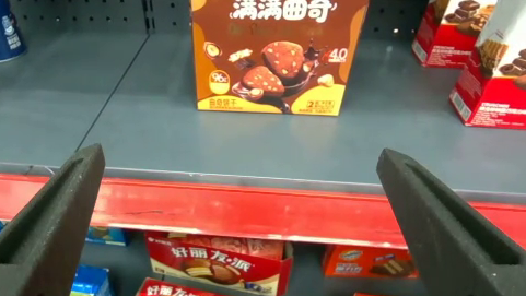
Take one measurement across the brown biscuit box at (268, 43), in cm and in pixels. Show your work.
Actual size ≈ 13.2 cm
Edge pixels: (194, 43), (355, 43)
Size in the image = 355 - 194 = 161 px
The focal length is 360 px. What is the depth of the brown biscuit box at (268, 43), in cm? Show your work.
Depth = focal length × actual size / size in the image = 360 × 13.2 / 161 = 29.5 cm
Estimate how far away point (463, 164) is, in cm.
29.0
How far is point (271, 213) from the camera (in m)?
0.276
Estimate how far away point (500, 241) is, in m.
0.082
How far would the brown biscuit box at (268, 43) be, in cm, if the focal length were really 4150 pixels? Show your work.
Depth = focal length × actual size / size in the image = 4150 × 13.2 / 161 = 340.2 cm
